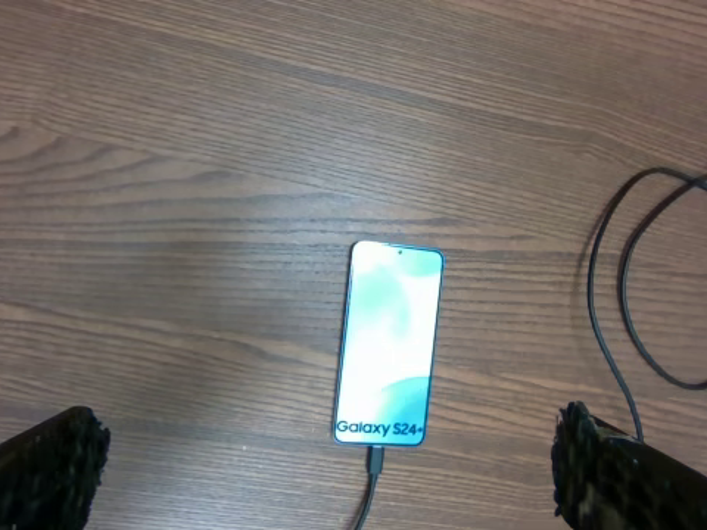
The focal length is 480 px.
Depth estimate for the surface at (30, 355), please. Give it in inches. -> around 12.8 inches
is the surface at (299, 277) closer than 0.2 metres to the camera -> no
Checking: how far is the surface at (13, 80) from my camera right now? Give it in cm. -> around 32.3 centimetres
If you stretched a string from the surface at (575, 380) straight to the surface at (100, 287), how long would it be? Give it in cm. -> around 39.7 centimetres
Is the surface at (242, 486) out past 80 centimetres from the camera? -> no
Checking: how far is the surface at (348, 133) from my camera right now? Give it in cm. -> around 37.8 centimetres
